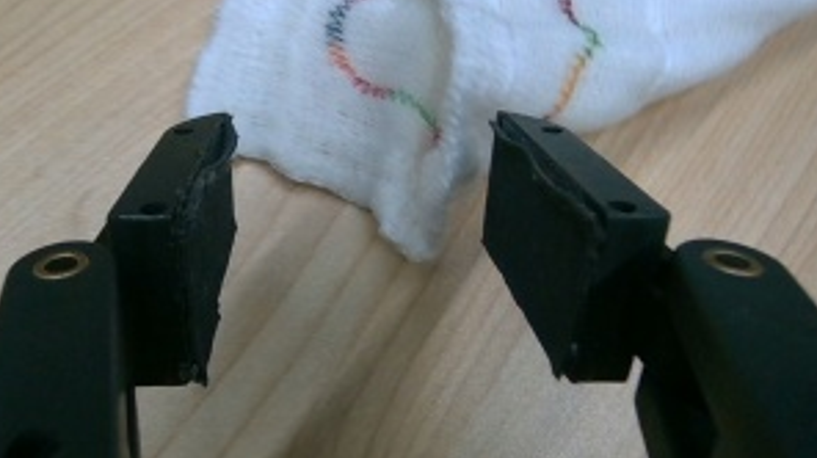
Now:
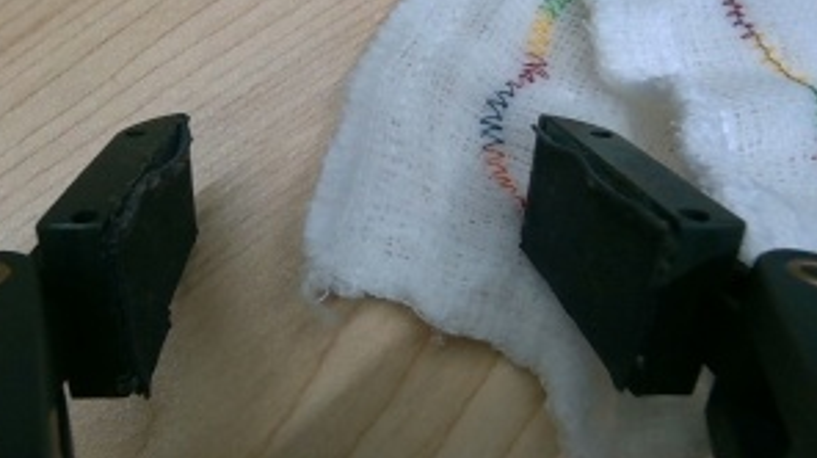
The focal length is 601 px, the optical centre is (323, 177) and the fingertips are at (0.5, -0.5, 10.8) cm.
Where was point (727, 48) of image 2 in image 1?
out of view
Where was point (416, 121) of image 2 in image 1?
[275, 30]
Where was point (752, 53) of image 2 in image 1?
out of view
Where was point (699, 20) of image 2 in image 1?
out of view
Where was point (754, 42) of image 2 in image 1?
out of view
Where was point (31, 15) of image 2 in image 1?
out of view
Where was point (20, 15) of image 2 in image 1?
out of view
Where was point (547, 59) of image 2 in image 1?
out of view
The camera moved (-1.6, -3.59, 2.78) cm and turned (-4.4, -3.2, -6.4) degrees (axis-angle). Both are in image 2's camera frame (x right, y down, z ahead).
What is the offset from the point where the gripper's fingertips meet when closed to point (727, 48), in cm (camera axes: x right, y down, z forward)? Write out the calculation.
Same point in image 1: out of view, so can't triangulate
Depth by eye ≈ 11.4 cm
Right of the camera = (x − centre x) × depth / focal length = (727 − 323) × 11.4 / 601 = 7.7 cm
Down from the camera = (y − centre y) × depth / focal length = (48 − 177) × 11.4 / 601 = -2.4 cm
Offset = (right, down, depth) − fingertips = (7.7, -2.4, 11.4) − (0.5, -0.5, 10.8) = (7.2, -1.9, 0.6) cm
Would closing now pinch that exact spot? no
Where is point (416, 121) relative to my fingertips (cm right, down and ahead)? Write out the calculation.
Same point in image 1: (275, 30)
Lens distortion: small
Without the rotation = (275, 30) rotated by (4.4, 3.2, 6.4) degrees = (328, -22)
Disparity in y = -22 − 121 = -143 px
Pixels from centre = -22 − 177 = -199 px
Depth = (focal length × move down − pixels from centre × move ahead) / disparity = (601 × (-3.59) − (-199) × 2.78) / (-143) = (-2157.59 − (-553.22)) / (-143) = -1604.37 / (-143) = 11.2 cm
Right of the camera = (x − centre x) × depth / focal length = (416 − 323) × 11.2 / 601 = 1.7 cm
Down from the camera = (y − centre y) × depth / focal length = (121 − 177) × 11.2 / 601 = -1.0 cm
Offset = (right, down, depth) − fingertips = (1.7, -1.0, 11.2) − (0.5, -0.5, 10.8) = (1.2, -0.5, 0.4) cm
Would closing now pinch that exact spot? maybe
